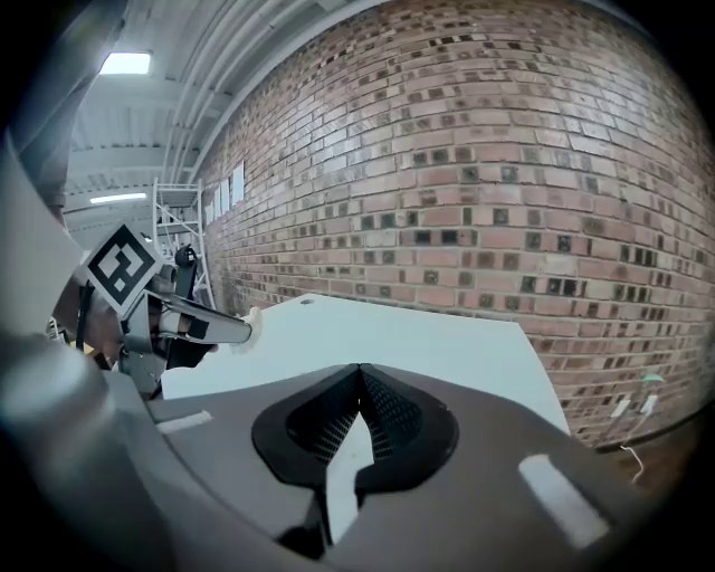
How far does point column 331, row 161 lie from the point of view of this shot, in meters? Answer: 0.573 meters.
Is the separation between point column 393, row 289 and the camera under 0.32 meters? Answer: No.
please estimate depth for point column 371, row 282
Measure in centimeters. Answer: 60.2 centimeters.
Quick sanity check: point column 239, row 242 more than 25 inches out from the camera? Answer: Yes.
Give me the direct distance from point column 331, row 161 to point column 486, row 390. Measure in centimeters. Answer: 80.5 centimeters.
